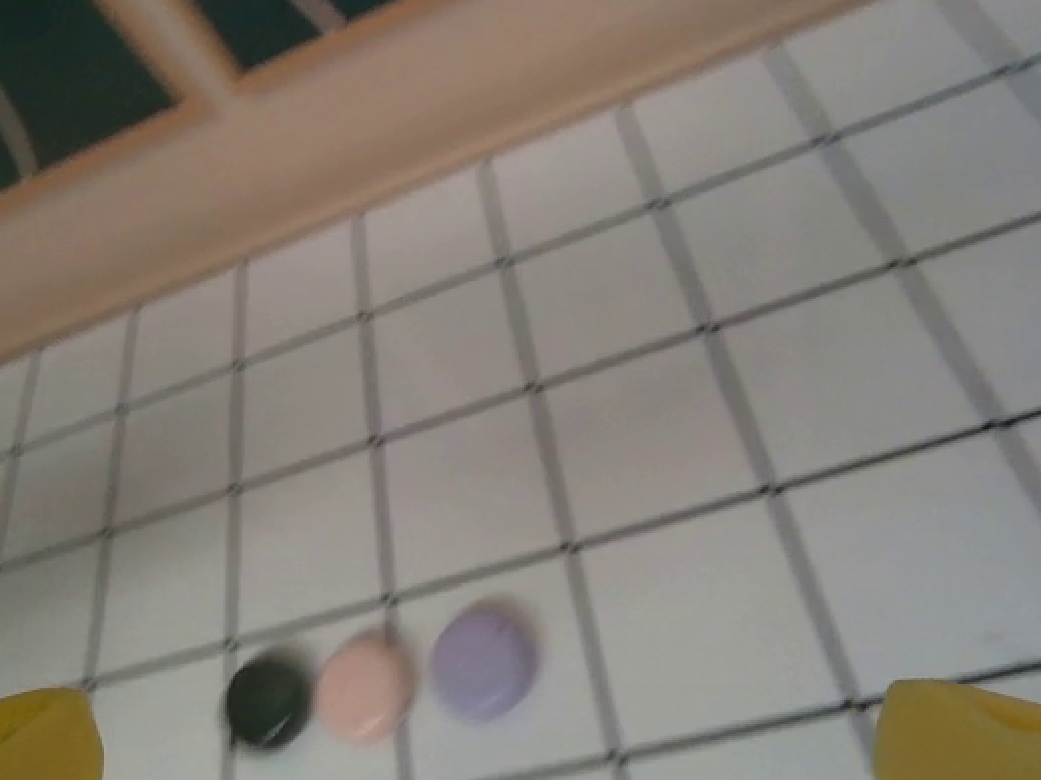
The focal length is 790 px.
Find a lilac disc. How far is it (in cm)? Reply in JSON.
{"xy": [482, 656], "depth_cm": 36.5}
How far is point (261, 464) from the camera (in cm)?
50.0
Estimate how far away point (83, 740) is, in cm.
9.1
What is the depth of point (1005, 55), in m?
0.437
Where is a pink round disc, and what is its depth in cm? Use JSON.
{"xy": [368, 678], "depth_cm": 38.2}
